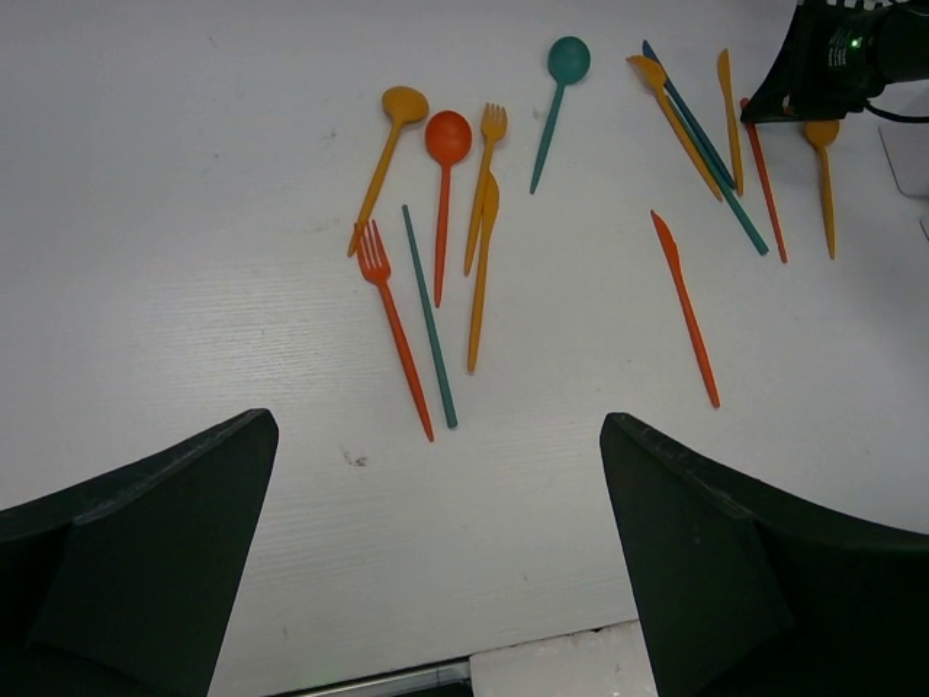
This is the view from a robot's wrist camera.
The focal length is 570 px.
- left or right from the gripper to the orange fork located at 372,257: left
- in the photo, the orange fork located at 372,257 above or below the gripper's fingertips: above
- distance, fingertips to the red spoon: 389 mm
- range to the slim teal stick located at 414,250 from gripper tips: 324 mm
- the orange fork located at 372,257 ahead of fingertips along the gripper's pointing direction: 261 mm
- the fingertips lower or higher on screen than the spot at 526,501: higher
